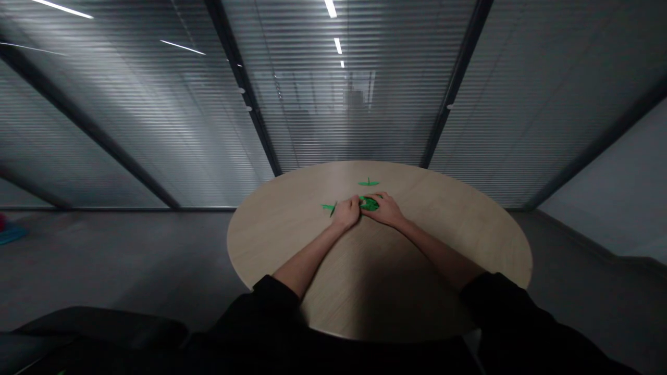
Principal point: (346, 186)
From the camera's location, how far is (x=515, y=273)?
0.325m

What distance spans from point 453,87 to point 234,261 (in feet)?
4.364

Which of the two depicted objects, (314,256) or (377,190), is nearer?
(314,256)

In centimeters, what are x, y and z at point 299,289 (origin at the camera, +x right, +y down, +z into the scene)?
(-7.8, 22.5, 26.9)

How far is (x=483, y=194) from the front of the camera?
0.592 metres

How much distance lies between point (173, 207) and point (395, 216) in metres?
2.230

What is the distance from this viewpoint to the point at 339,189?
61.4 cm

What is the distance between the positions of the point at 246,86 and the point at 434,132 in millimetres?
1153

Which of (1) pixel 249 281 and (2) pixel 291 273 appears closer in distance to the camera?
(2) pixel 291 273

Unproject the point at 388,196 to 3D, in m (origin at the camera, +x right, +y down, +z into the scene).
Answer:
(0.127, 0.039, 0.493)

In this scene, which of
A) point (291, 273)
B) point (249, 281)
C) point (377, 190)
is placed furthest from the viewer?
point (377, 190)

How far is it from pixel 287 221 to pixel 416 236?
336 mm

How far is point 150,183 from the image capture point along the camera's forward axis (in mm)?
2066

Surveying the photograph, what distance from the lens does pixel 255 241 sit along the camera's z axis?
39.6cm

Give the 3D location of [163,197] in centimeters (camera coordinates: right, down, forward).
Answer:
(-201.6, 15.0, 179.2)

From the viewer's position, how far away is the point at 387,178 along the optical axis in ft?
2.338

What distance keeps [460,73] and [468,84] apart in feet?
0.325

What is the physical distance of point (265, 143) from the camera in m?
1.085

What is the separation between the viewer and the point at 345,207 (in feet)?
1.368

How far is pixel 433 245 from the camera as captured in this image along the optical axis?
0.337 meters

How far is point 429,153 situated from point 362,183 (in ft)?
2.497

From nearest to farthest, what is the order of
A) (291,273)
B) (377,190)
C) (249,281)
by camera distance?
(291,273) → (249,281) → (377,190)
